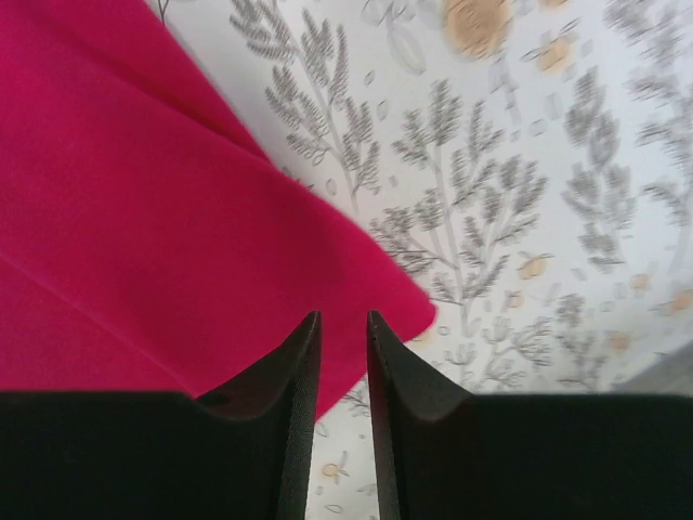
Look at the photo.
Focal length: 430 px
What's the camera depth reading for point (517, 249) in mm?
Around 211 millimetres
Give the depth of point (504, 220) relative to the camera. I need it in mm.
Around 203 millimetres
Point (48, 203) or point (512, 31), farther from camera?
Point (512, 31)
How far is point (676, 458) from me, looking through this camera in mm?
Around 31 millimetres
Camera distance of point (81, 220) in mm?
Around 152 millimetres
